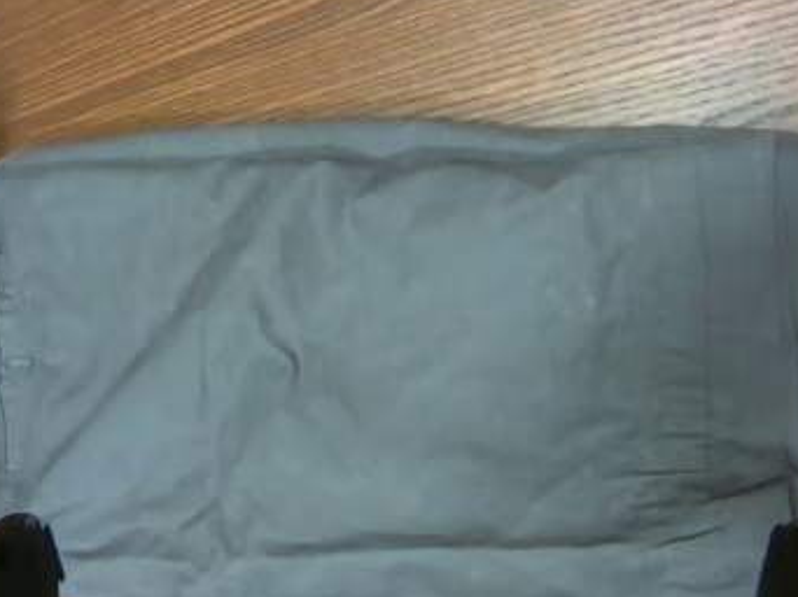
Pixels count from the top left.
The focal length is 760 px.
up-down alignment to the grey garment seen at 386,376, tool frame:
down 118 millimeters
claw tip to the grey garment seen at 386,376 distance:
262 millimeters
